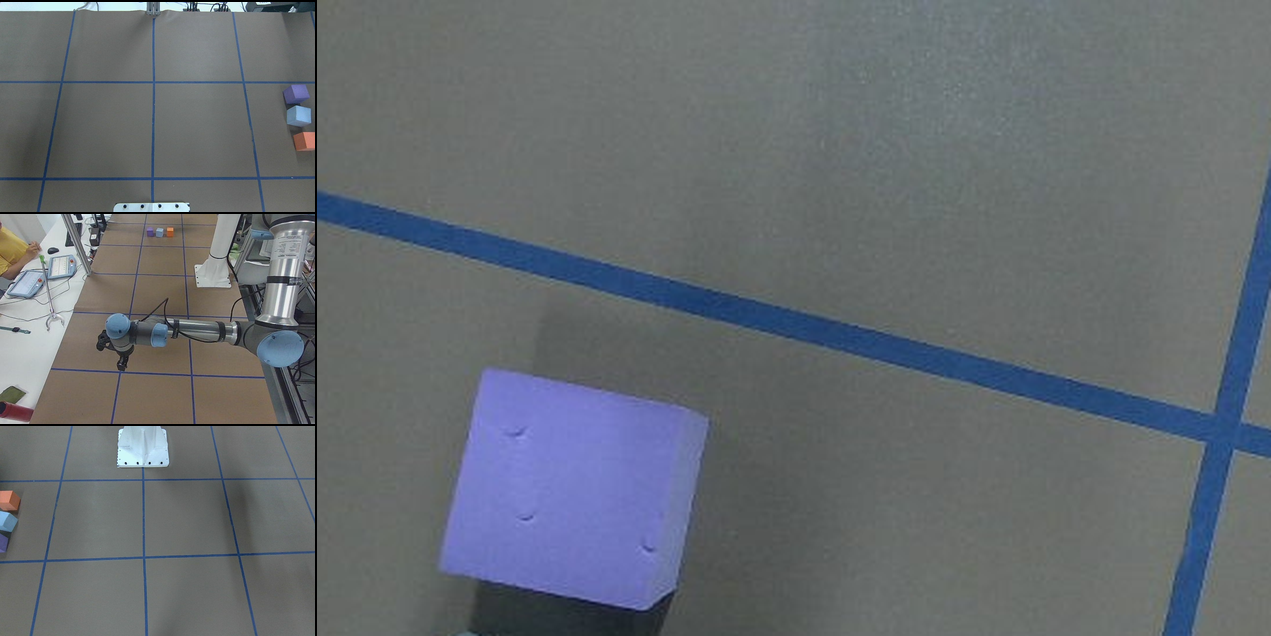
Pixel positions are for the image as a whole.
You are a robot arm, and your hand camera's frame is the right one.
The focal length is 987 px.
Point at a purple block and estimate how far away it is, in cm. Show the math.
Location: (575, 516)
Endpoints: (553, 594), (595, 390)
Span in pixels = sqrt((595 - 553)^2 + (594 - 390)^2) = 208 px
Real span: about 6.0 cm
Depth = focal length * real span / span in pixels = 987 * 6.0 / 208 = 28.5 cm
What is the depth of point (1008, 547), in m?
0.349
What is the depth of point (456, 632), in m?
0.342
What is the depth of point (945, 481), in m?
0.350
